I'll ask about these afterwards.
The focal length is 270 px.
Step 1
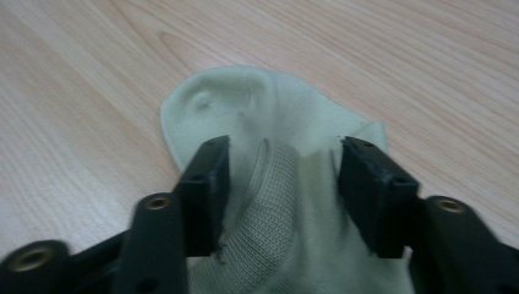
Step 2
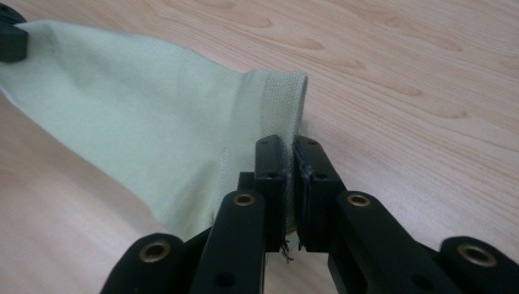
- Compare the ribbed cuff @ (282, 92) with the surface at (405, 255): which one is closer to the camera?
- The surface at (405, 255)
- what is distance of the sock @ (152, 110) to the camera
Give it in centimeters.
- 13.9cm
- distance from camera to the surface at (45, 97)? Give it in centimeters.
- 15.0cm
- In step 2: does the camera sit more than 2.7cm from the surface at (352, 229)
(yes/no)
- Yes
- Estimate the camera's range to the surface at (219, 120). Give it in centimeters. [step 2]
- 12.4cm
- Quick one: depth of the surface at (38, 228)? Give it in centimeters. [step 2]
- 16.8cm
